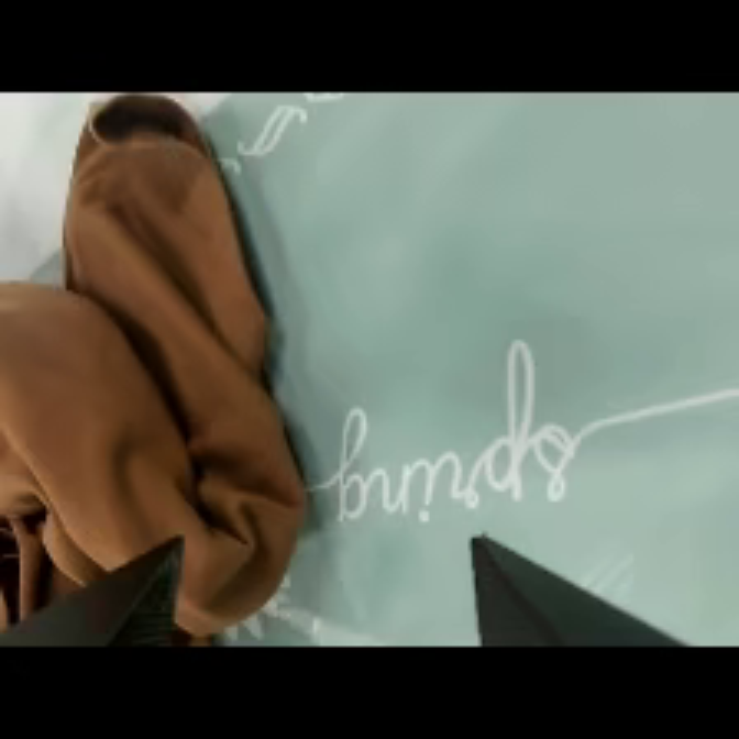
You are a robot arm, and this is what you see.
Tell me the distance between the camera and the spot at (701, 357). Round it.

The spot at (701, 357) sits about 18 centimeters away.

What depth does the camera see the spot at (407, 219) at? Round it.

About 22 centimeters from the camera.

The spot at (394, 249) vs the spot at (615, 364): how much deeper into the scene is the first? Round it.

Estimated 4 centimeters.

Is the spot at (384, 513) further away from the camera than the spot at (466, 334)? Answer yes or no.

Yes

